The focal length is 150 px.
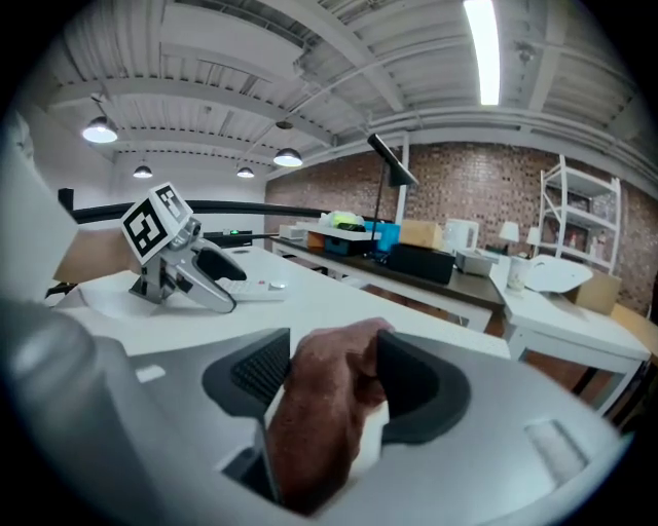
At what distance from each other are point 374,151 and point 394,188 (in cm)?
90.5

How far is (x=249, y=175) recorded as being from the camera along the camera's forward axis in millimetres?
4090

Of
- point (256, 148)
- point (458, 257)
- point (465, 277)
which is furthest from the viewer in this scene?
point (256, 148)

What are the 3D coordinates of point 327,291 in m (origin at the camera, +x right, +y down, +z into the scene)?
(-0.005, 0.066, 0.292)

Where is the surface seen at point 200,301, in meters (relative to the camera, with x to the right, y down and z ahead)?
(-0.154, 0.053, 0.150)

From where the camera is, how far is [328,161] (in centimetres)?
350.0

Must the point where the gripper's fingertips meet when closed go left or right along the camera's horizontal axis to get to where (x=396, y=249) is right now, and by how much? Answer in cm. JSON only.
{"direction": "right", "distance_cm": 22.0}

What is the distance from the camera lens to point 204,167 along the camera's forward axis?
384.0cm

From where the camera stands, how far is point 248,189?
511.7 cm

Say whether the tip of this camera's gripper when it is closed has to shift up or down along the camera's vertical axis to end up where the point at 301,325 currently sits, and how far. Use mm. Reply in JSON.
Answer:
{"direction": "down", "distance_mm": 35}

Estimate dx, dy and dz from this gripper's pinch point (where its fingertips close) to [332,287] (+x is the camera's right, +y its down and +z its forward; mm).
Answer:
(12, 8, 203)

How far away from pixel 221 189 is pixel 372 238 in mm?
5960

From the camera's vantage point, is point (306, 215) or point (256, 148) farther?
point (256, 148)

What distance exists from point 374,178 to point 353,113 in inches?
48.57

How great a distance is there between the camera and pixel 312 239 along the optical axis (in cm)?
77.7

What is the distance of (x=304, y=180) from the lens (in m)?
4.208

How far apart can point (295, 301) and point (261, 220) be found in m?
6.565

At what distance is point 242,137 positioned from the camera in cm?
313.5

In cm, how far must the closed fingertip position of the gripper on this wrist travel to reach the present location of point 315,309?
12.6

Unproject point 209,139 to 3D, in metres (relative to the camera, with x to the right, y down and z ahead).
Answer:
(-3.048, -2.971, 2.738)

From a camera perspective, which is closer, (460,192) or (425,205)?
(460,192)

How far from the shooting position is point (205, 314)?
173 mm

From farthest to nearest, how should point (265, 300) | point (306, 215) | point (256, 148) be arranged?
1. point (256, 148)
2. point (306, 215)
3. point (265, 300)

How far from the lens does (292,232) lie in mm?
962

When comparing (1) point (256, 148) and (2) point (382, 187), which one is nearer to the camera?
(2) point (382, 187)

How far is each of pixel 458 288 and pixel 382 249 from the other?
0.462 m

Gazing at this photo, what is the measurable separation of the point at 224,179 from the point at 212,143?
175.1cm
